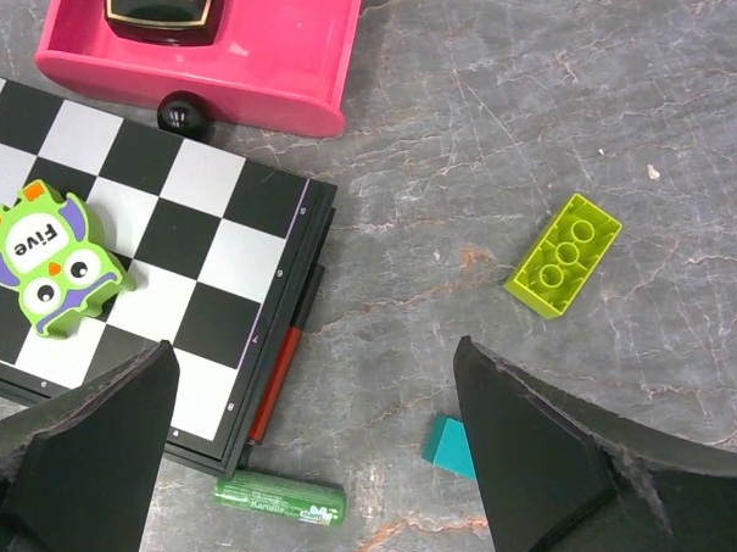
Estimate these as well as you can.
To make the teal block seen at (x=446, y=451) bump the owl block seen at (x=48, y=261) by a sideways shove, should the shove go rightward or leftward, as the camera sees it?
(A) leftward
(B) rightward
=> (A)
If a scanner moves across this frame left to right, which of the teal block seen at (x=446, y=451) or the owl block seen at (x=48, y=261) gets scanned earlier?
(A) the owl block
(B) the teal block
=> (A)
